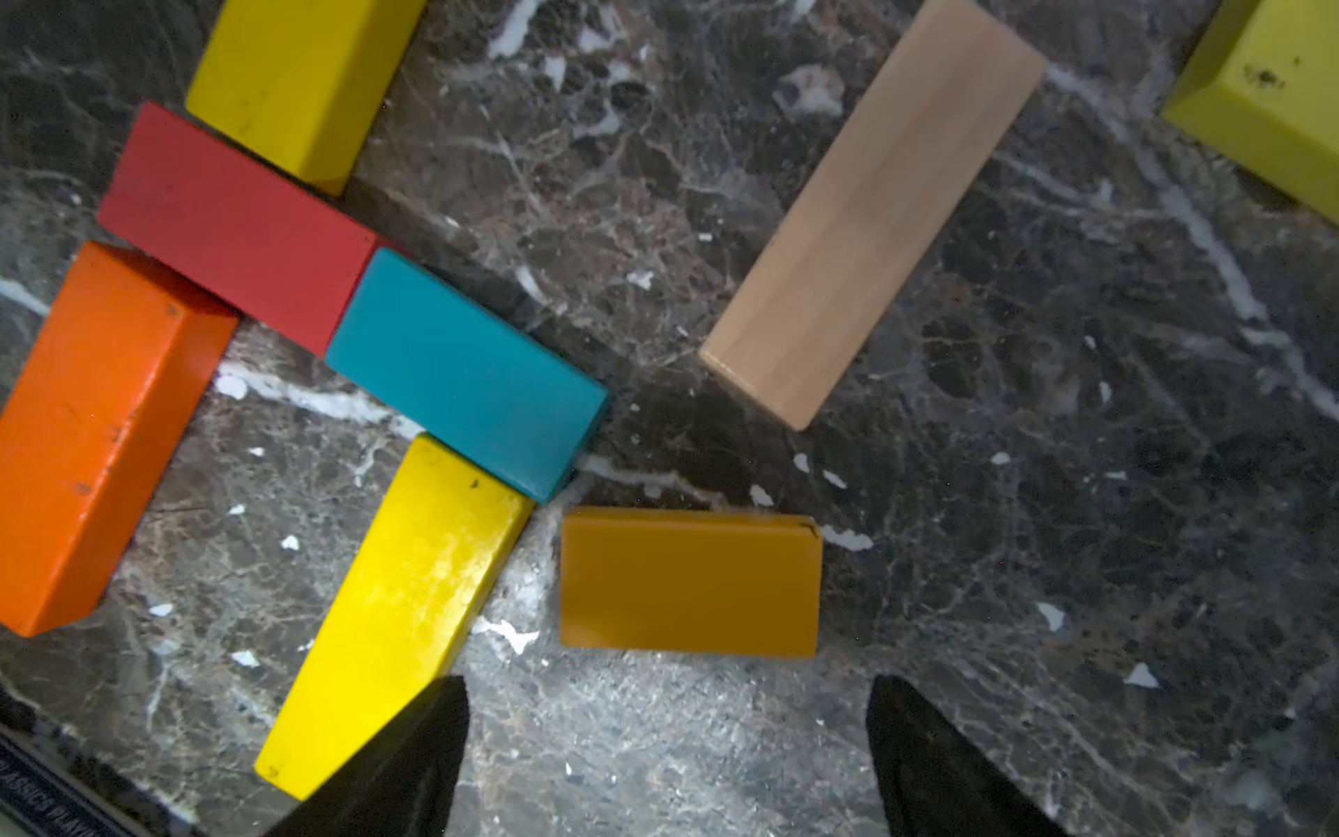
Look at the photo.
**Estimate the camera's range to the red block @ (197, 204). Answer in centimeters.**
10.6

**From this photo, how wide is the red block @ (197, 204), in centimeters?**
3.0

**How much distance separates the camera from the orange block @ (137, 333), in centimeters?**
10.9

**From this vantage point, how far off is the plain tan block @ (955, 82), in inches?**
3.9

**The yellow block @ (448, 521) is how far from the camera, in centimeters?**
11.0

